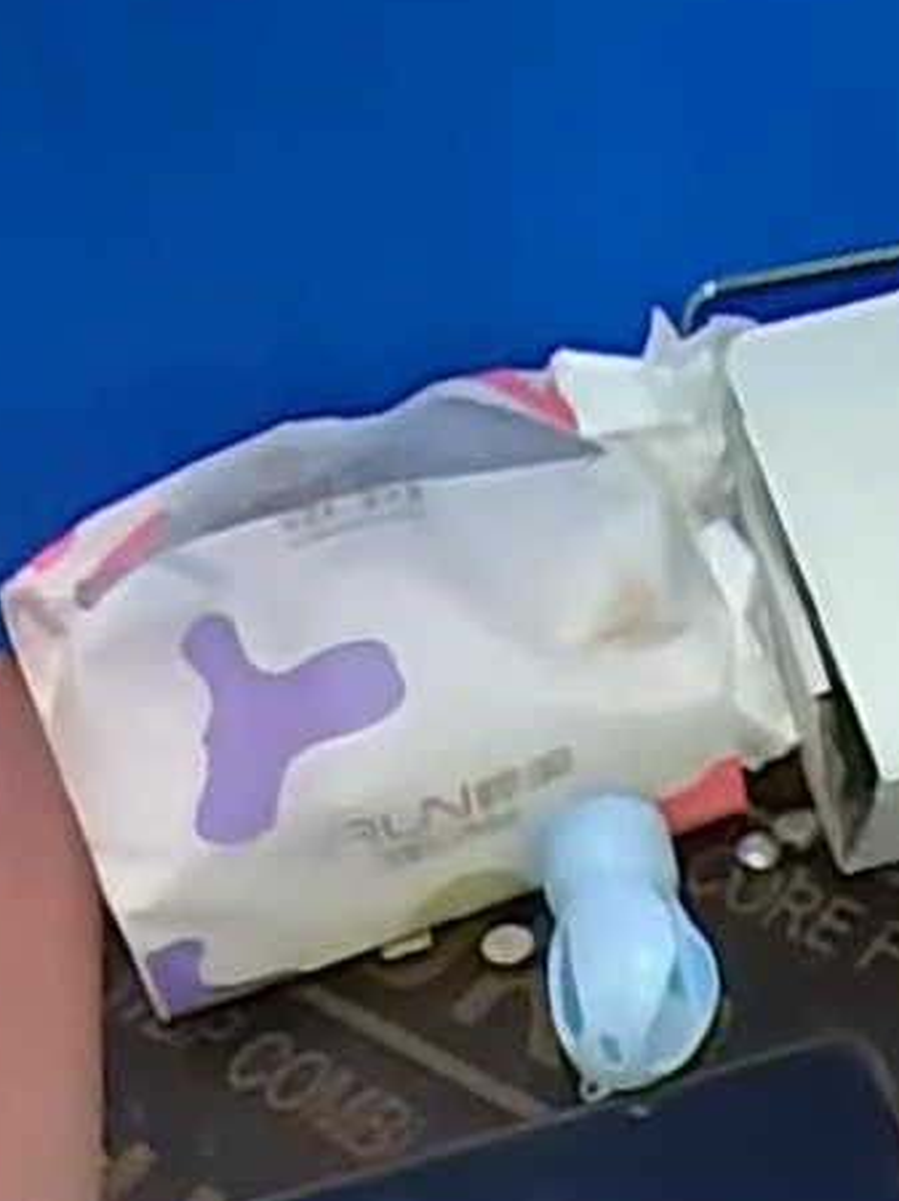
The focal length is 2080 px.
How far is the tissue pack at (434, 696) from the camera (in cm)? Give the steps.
Edge pixels: (62, 777), (749, 548)
Actual size ~ 16.2 cm
Size in the image = sqrt((749 - 62)**2 + (777 - 548)**2) = 724 px
Distance = focal length * actual size / size in the image = 2080 * 16.2 / 724 = 46.5 cm
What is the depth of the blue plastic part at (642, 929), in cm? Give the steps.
Edge pixels: (581, 798), (662, 1082)
Actual size ~ 6.3 cm
Size in the image = sqrt((662 - 581)**2 + (1082 - 798)**2) = 295 px
Distance = focal length * actual size / size in the image = 2080 * 6.3 / 295 = 44.4 cm
